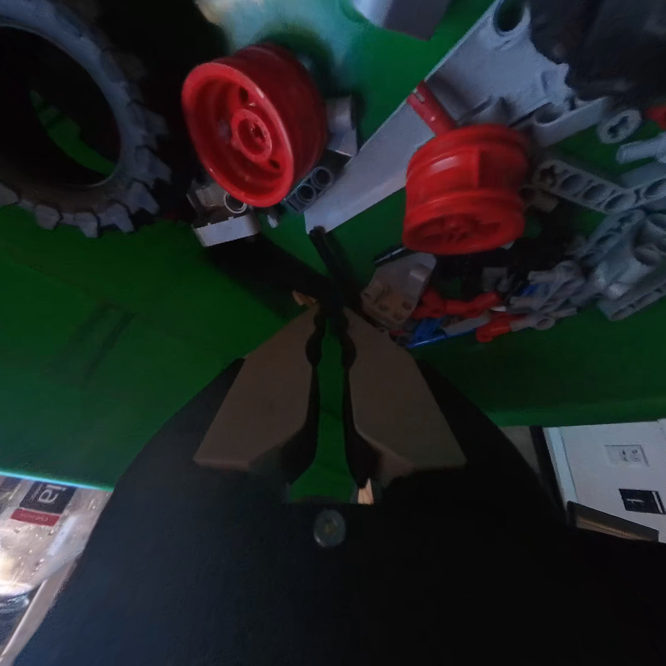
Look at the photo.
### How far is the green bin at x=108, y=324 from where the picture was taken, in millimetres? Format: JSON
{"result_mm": 92}

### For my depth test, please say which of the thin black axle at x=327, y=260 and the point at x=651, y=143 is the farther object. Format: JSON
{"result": "thin black axle at x=327, y=260"}

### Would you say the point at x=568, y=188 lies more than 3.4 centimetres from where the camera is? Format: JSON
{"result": true}

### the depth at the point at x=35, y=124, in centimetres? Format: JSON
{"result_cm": 7.5}

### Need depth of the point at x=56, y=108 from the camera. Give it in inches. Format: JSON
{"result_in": 3.5}

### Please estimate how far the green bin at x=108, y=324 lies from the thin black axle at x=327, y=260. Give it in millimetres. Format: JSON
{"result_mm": 81}

